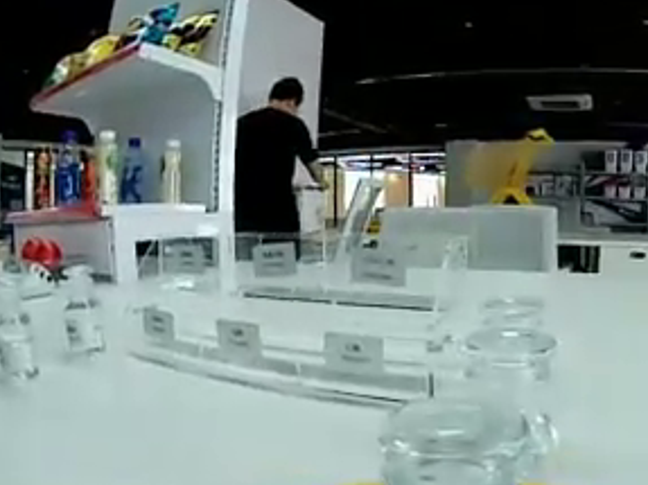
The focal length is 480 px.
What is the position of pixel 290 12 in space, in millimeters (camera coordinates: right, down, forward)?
(-365, -1825, 3535)

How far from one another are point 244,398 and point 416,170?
5.530 meters

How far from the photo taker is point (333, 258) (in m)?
0.431

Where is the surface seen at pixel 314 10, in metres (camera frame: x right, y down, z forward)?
(-0.190, -2.106, 4.027)

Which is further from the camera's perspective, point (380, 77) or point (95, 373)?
point (380, 77)

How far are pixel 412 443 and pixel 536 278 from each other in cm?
95.8

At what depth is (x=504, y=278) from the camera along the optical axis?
38.35 inches

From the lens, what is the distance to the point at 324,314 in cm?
39.2

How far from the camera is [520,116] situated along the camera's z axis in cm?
532.0

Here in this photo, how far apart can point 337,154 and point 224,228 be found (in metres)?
4.885

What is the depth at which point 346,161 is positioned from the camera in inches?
236.04

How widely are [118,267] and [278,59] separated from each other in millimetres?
2870

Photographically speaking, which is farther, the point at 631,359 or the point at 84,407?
the point at 631,359

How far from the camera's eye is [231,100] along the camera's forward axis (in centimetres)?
127.9

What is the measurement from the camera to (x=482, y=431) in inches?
4.10

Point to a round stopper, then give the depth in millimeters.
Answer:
(450, 434), 106 millimeters

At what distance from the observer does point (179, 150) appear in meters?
1.309

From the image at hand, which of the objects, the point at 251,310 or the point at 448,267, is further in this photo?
the point at 251,310
